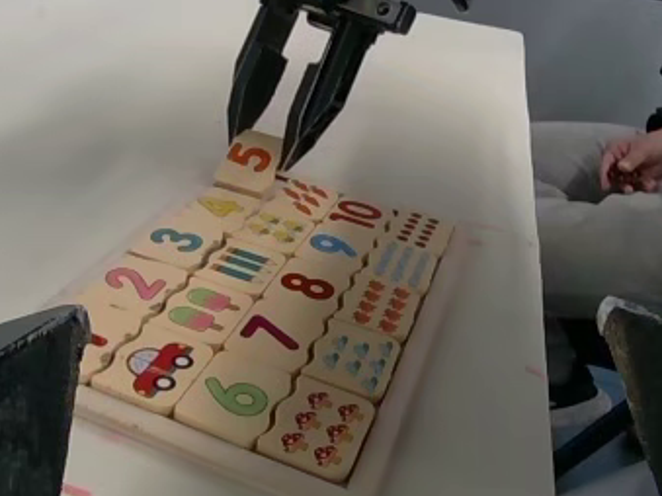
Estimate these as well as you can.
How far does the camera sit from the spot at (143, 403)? Roughly 23.1 centimeters.
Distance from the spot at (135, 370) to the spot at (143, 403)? Roughly 1.5 centimeters.
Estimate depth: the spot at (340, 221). Roughly 36.0 centimeters.
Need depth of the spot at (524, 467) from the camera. Roughly 24.8 centimeters.
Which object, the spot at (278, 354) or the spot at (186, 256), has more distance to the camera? The spot at (186, 256).
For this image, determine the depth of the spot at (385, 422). Roughly 24.9 centimeters.
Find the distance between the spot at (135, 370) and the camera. Roughly 24.2 centimeters.
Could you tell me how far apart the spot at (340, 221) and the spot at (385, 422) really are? Roughly 13.1 centimeters.
